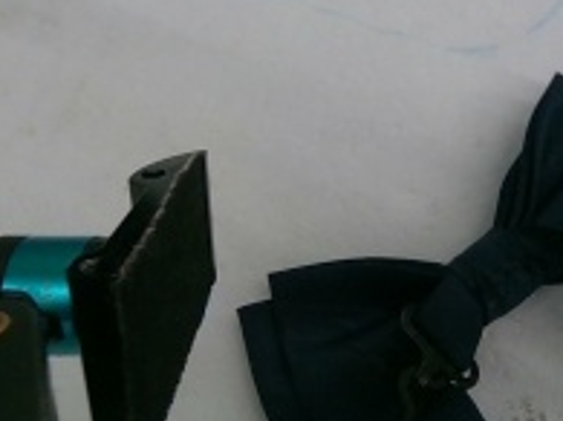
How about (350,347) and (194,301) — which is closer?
(194,301)

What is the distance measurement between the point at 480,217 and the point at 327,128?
1.84 inches

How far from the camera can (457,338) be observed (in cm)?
13.2

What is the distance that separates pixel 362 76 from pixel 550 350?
8.6cm

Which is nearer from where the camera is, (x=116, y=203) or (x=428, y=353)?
(x=428, y=353)

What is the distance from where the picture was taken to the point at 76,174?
17.5 cm

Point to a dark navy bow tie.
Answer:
(365,333)

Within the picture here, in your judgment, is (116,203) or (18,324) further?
(116,203)

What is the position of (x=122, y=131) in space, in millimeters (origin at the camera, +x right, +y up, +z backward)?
(-44, 22, -177)

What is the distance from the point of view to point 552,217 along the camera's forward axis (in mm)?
146

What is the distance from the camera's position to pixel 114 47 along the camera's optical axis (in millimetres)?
186

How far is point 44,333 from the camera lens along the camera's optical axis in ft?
0.218

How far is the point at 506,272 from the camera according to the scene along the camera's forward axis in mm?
142

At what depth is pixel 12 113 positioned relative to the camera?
183 millimetres

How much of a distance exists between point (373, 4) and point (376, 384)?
10.8cm

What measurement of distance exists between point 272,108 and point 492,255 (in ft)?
0.233

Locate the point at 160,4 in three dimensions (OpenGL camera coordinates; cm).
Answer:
(-3.6, 6.3, -18.9)

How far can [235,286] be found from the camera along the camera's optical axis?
0.159m
